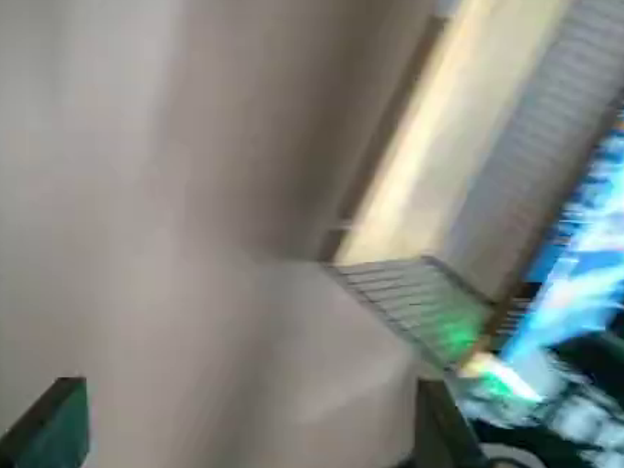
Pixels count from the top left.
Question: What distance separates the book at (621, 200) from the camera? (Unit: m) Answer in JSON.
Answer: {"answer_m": 0.386}

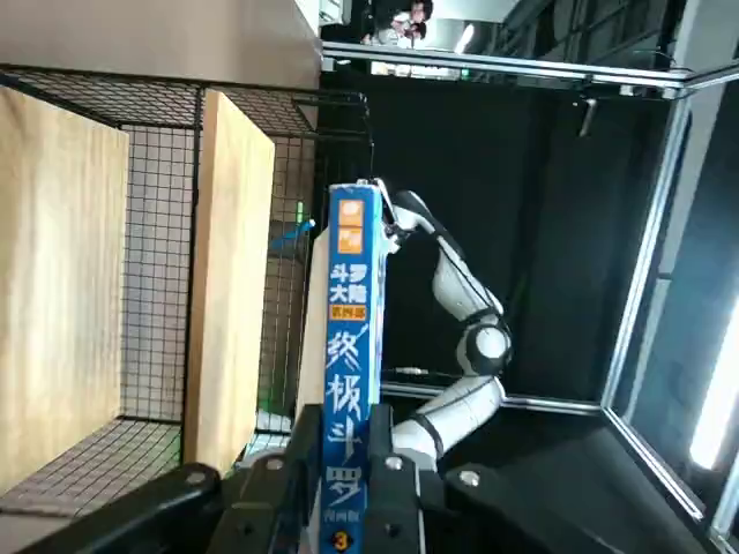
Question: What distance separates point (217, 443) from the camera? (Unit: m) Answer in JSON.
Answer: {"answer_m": 0.327}

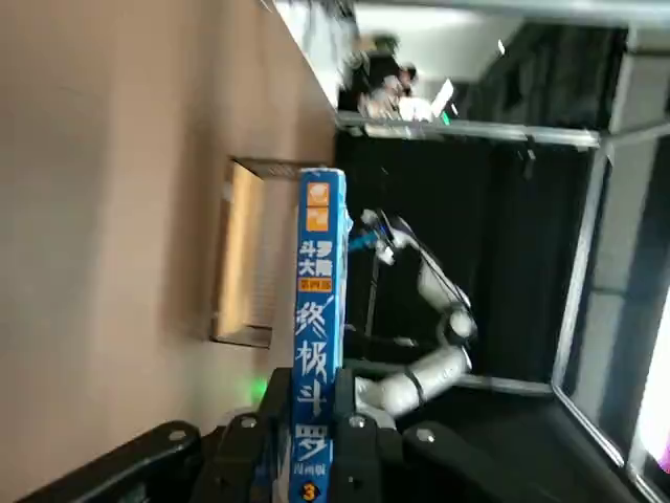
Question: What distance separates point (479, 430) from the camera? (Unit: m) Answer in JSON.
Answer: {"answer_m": 1.641}

